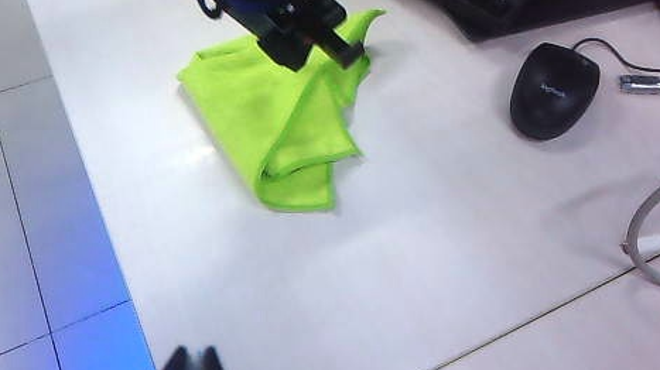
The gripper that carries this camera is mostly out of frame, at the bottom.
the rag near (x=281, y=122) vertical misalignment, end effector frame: 19.9 centimetres down
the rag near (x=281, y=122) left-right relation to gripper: right
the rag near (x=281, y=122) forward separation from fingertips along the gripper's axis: 37.0 centimetres
